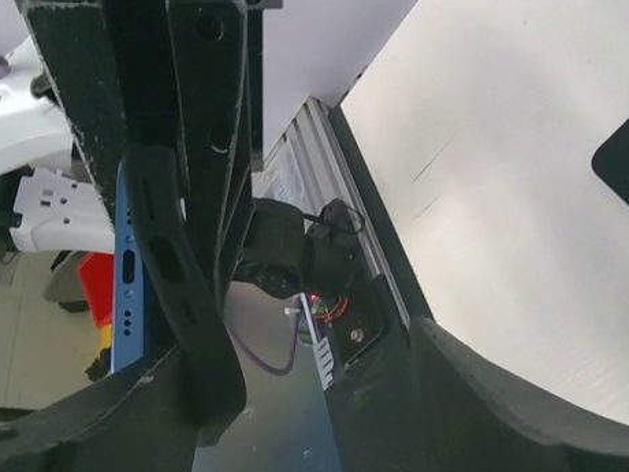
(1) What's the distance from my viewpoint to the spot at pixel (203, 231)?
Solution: Around 17.1 centimetres.
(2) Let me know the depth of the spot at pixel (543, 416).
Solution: Around 7.9 centimetres.
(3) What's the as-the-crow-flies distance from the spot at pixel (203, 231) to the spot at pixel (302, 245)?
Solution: Around 36.0 centimetres.
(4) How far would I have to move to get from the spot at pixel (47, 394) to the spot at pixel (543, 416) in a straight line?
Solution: Around 266.1 centimetres.
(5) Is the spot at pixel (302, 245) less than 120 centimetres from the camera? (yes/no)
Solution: Yes.
